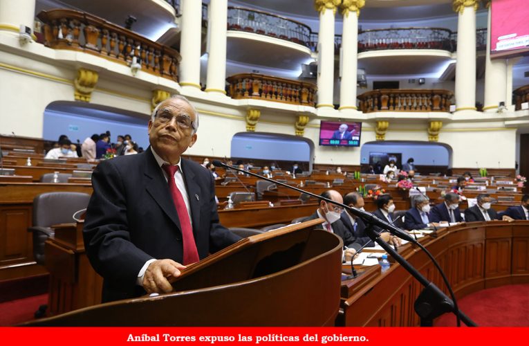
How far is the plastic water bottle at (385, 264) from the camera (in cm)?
192.7
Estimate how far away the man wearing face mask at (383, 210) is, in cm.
407.0
